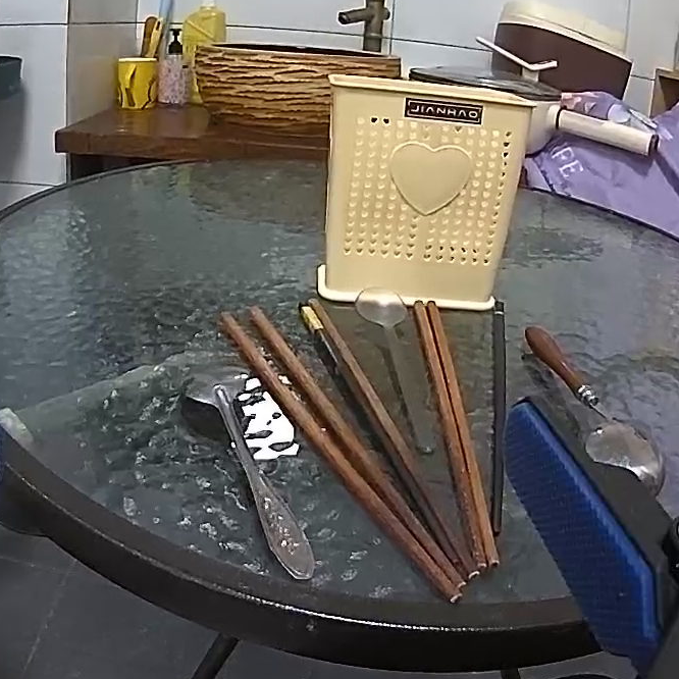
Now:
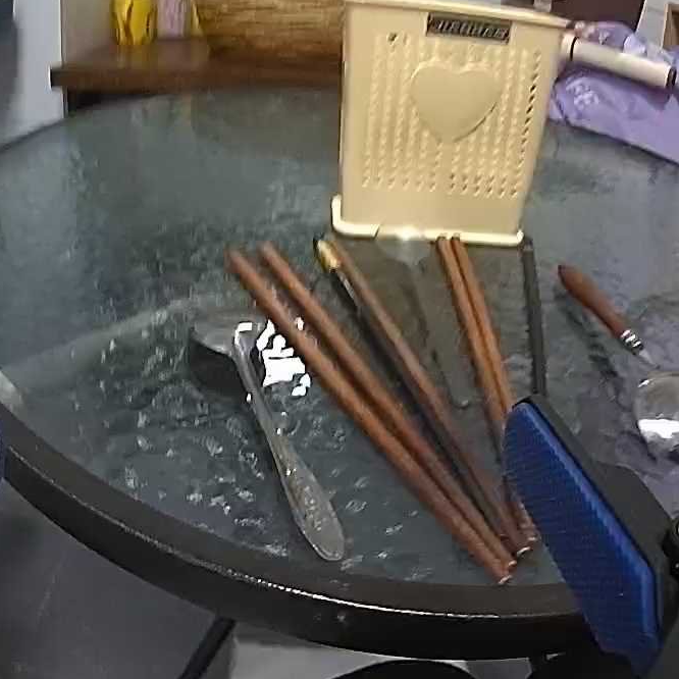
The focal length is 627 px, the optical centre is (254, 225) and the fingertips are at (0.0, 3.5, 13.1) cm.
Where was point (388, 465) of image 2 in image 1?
[356, 501]
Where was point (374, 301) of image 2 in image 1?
[351, 359]
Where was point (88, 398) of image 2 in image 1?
[92, 438]
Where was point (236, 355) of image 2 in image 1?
[221, 406]
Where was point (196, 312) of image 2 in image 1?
[190, 366]
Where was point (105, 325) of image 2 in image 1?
[108, 377]
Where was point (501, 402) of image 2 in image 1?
[461, 449]
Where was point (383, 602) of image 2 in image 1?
[349, 614]
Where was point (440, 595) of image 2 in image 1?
[399, 610]
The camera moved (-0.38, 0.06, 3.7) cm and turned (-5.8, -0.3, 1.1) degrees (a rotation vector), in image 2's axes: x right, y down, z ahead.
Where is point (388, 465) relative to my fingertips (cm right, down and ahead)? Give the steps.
In image 1: (356, 501)
Lens distortion: too large to triangulate
Estimated depth ~ 22.9 cm
Right of the camera ~ 5.3 cm
Down from the camera ~ 9.4 cm
From the fingertips = (right, down, depth) - fingertips = (5.3, 9.4, 22.9) - (0.0, 3.5, 13.1) = (5.3, 5.9, 9.8) cm
If I closed now, would that point be between the fingertips? no
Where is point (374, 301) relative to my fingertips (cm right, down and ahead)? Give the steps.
In image 1: (351, 359)
Lens distortion: small
Without the rotation = (351, 359) rotated by (5.8, 0.3, -1.1) degrees = (355, 292)
Parallax in x = 355 - 374 = -19 px
Pixels from centre = 355 - 254 = 101 px
Depth = (focal length * move right - pixels from centre * move ahead) / parallax = (627 * (-0.38) - 101 * 3.7) / (-19) = (-238.26 - 373.7) / (-19) = -611.96 / (-19) = 32.2 cm
Right of the camera ~ 6.3 cm
Down from the camera ~ 4.0 cm
From the fingertips = (right, down, depth) - fingertips = (6.3, 4.0, 32.2) - (0.0, 3.5, 13.1) = (6.3, 0.5, 19.1) cm
If I closed now, would that point be between the fingertips? no
